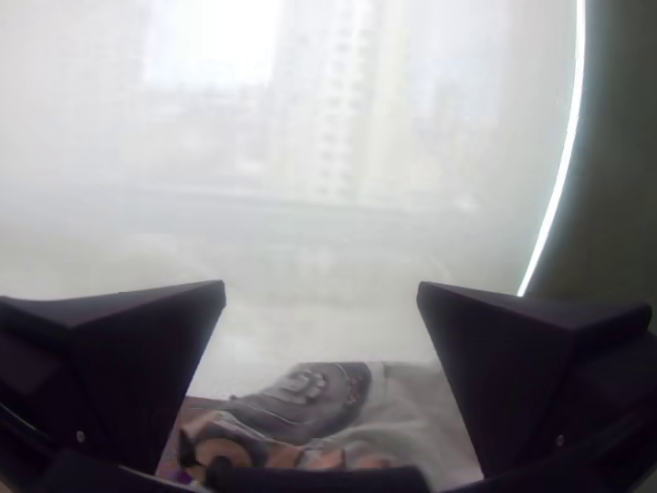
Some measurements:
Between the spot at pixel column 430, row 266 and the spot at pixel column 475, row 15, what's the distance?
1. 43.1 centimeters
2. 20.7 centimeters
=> 1. 43.1 centimeters
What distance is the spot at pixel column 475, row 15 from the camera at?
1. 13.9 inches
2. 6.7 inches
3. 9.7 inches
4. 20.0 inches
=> 1. 13.9 inches
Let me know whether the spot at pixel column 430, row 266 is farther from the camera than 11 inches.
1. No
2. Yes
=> 2. Yes
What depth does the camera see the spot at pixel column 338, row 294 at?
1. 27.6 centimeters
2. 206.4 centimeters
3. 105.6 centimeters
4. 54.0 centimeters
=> 4. 54.0 centimeters
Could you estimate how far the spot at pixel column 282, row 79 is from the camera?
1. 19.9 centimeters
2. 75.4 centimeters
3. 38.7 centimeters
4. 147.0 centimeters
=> 3. 38.7 centimeters
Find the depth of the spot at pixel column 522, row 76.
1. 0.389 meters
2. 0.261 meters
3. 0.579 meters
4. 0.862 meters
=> 1. 0.389 meters
